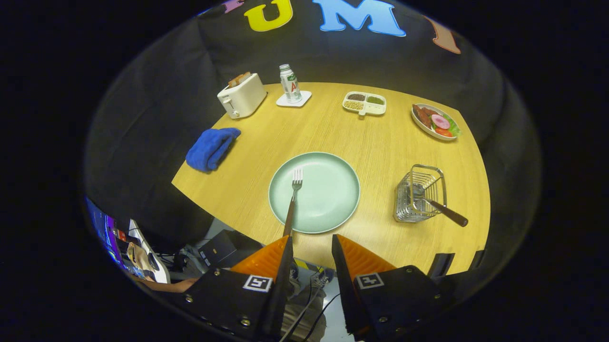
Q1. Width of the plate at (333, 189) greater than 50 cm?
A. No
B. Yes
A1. A

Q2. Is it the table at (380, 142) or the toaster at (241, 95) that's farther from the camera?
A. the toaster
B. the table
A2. A

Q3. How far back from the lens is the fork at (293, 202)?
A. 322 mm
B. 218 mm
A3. A

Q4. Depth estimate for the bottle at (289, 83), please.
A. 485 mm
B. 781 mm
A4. A

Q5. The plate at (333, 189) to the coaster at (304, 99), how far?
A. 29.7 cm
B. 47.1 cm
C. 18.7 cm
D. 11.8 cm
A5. B

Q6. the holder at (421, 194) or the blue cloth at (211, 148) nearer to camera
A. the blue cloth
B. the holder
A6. B

